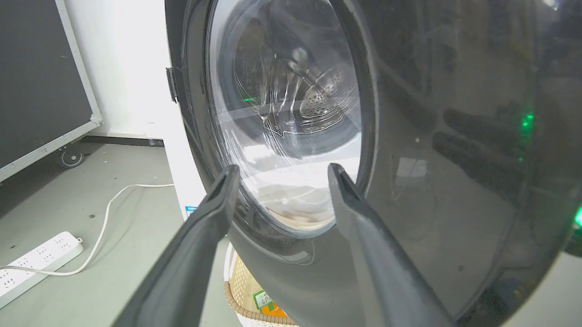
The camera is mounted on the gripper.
camera depth of the surface at (51, 119) = 82 cm
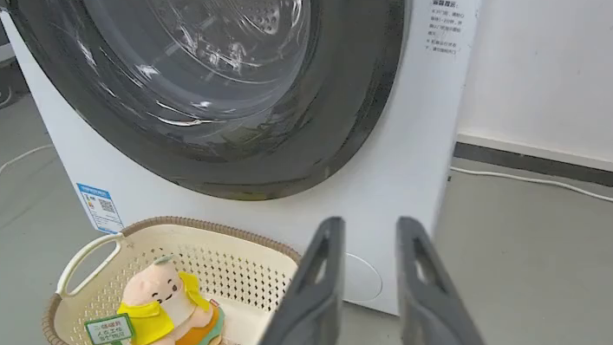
camera depth of the surface at (278, 188) = 52 cm
